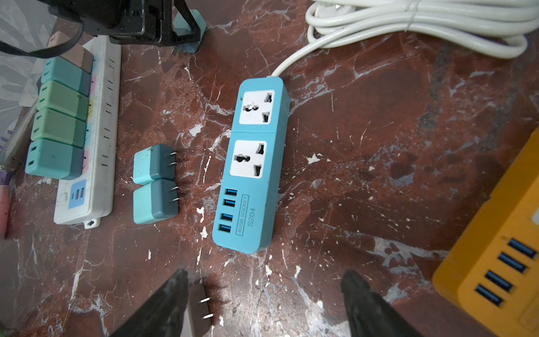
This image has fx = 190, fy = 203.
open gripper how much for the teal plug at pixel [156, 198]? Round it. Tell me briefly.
About 5 cm across.

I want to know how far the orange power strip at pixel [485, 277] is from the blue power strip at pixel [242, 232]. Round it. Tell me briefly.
It comes to 16 cm.

